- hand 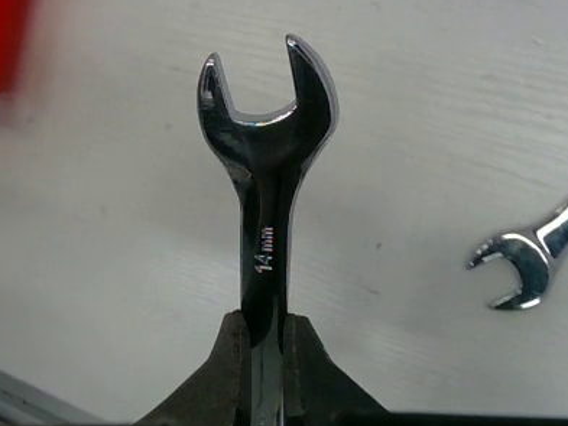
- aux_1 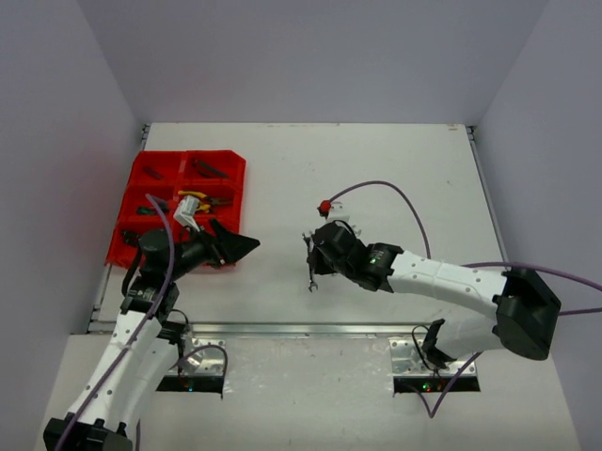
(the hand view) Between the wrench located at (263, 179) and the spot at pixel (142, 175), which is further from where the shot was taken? The spot at pixel (142, 175)
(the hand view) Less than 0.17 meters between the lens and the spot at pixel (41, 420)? No
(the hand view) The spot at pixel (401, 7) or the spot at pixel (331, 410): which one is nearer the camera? The spot at pixel (331, 410)
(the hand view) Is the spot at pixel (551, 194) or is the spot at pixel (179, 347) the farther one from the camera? The spot at pixel (179, 347)
